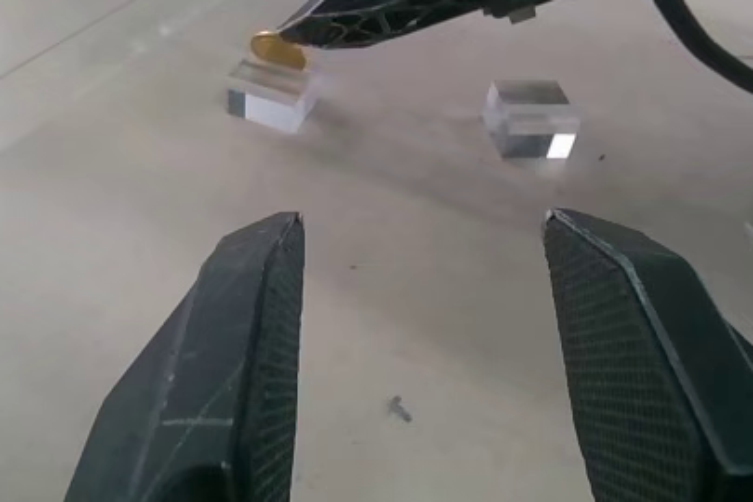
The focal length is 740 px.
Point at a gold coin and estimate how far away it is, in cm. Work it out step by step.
Location: (268, 43)
Edges: (251, 40), (306, 59)
Span in pixels = √((306 - 251)² + (59 - 40)²) = 58 px
Real span ≈ 2.3 cm
Distance from the camera = focal length × real span / span in pixels = 740 × 2.3 / 58 = 29.3 cm
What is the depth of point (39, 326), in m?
0.21
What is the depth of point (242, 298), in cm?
7.4
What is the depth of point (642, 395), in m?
0.07
